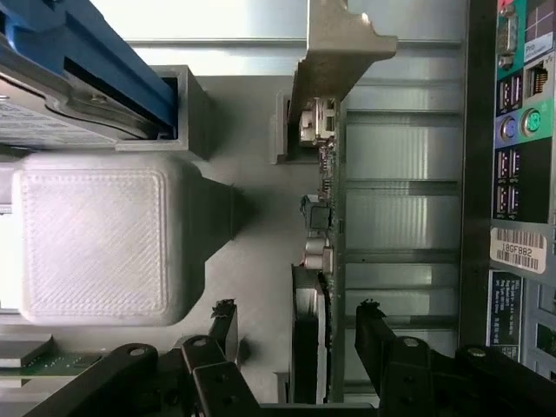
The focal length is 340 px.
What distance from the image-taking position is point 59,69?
0.246 ft

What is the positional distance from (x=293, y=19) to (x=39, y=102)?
148mm

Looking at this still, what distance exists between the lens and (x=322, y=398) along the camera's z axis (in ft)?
0.394

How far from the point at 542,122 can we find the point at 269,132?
0.128 metres

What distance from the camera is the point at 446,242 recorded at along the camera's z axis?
0.198 metres

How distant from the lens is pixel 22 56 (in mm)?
69

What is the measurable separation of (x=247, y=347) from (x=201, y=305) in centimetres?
3.6

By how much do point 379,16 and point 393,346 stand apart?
17.7 centimetres

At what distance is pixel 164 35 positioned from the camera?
195 mm

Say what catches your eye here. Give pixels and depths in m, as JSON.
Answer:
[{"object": "gpu", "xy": [317, 217], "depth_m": 0.122}]

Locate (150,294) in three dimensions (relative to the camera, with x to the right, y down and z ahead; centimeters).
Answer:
(-2.0, 1.3, 5.3)

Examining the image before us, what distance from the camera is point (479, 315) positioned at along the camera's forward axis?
18.4 cm

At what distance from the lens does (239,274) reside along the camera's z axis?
0.196m

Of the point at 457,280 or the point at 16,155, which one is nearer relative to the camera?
the point at 16,155

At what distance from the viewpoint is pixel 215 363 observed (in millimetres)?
90

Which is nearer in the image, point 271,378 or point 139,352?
point 139,352

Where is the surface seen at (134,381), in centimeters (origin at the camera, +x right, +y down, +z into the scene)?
(-3.7, 4.4, 8.8)

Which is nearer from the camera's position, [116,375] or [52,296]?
[52,296]
